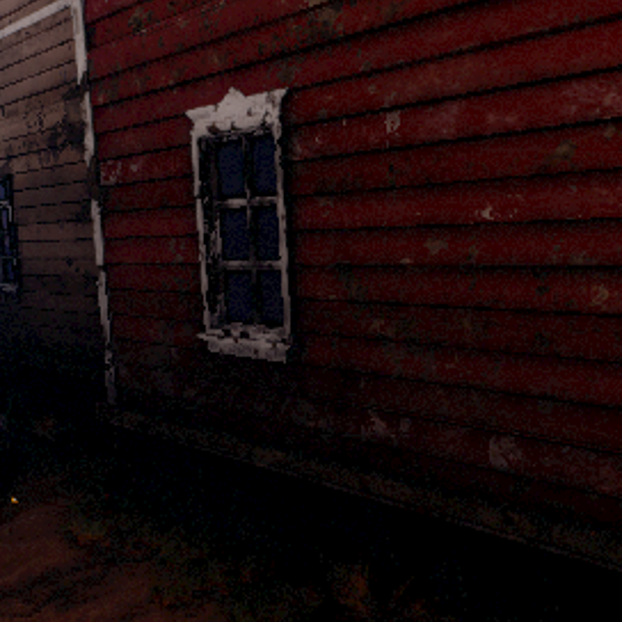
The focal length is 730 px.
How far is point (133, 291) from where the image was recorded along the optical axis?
6.21 meters

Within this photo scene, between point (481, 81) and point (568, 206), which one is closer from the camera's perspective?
point (568, 206)

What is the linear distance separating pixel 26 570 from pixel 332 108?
13.7 ft

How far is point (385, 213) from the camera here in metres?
4.12

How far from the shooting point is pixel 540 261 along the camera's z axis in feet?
11.3

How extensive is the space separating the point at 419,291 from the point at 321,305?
803 mm

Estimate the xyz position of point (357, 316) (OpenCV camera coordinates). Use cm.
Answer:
(30, 4, 437)

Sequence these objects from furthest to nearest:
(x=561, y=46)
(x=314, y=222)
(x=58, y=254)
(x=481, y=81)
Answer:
(x=58, y=254) > (x=314, y=222) > (x=481, y=81) > (x=561, y=46)

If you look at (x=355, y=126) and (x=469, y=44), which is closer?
(x=469, y=44)

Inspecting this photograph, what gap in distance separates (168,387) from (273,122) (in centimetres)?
241

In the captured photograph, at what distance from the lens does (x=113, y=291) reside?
646 centimetres

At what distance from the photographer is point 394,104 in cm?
399

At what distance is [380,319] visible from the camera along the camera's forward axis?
4.24 m

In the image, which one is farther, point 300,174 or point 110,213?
point 110,213

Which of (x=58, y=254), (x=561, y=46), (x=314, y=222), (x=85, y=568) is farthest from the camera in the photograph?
(x=58, y=254)

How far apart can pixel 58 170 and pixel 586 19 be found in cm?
707

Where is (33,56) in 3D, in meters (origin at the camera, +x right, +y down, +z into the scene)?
(-3.20, -2.97, 8.99)

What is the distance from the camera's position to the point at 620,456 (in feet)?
10.7

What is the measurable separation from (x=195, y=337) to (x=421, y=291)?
6.80ft

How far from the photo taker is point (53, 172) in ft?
29.5

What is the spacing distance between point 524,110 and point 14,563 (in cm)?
509

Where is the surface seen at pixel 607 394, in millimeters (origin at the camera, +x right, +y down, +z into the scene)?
(1376, 387, 3261)

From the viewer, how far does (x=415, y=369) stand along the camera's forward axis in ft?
13.4
